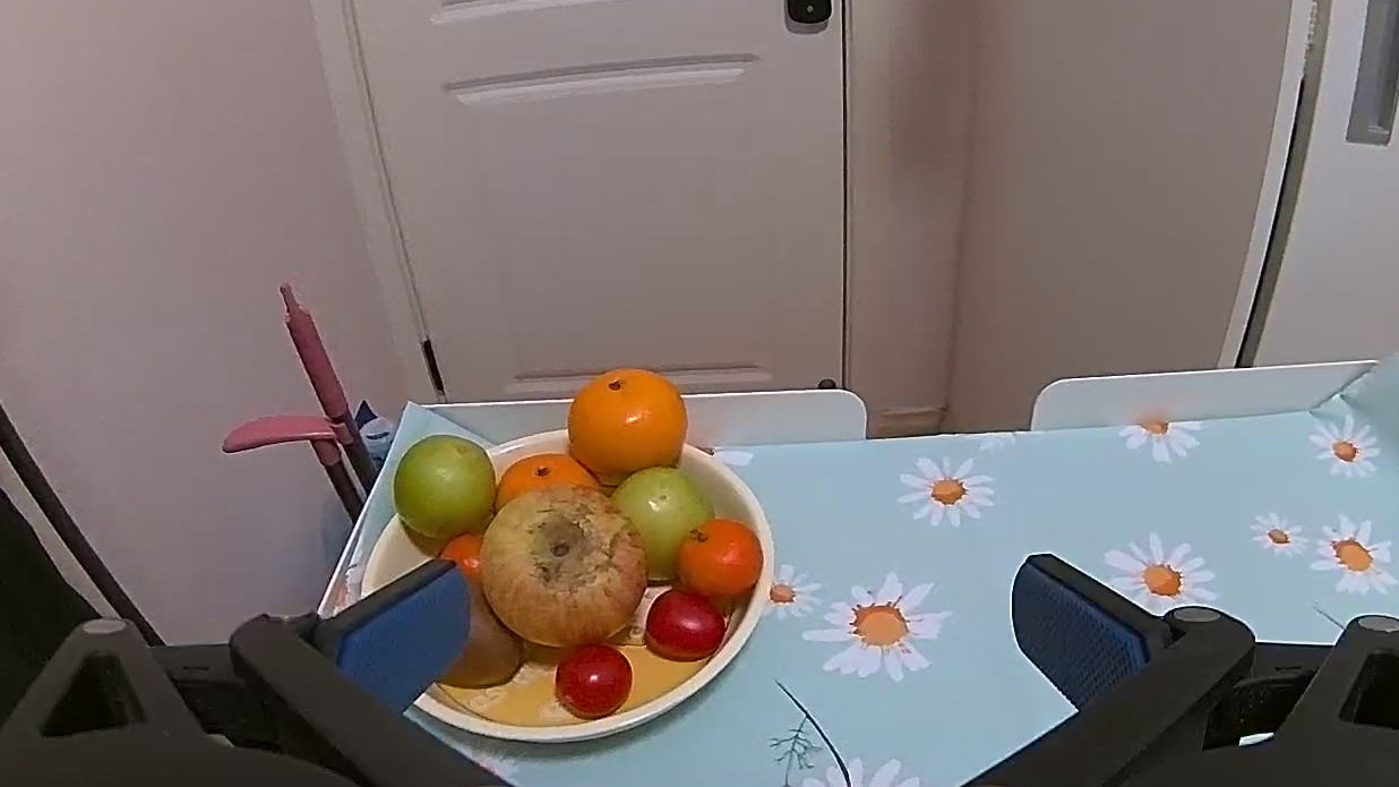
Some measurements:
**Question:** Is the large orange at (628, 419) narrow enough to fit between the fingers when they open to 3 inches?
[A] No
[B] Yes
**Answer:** B

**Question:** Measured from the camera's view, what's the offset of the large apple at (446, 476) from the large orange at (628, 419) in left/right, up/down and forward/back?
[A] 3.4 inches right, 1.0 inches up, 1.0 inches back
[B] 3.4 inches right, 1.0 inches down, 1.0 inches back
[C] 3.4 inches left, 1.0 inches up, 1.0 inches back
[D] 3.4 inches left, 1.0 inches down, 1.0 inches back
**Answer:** D

